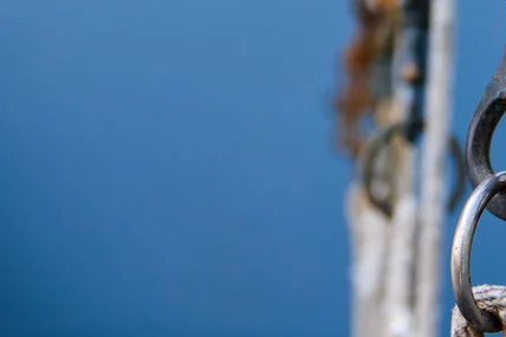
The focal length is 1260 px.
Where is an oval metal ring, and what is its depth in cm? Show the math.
Pixel: (466, 250)
Endpoints: (467, 321), (485, 180)
Apparent size = √((485 - 467)² + (321 - 180)²) = 142 px
True size ≈ 3.6 cm
Distance = focal length × true size / apparent size = 1260 × 3.6 / 142 = 31.9 cm
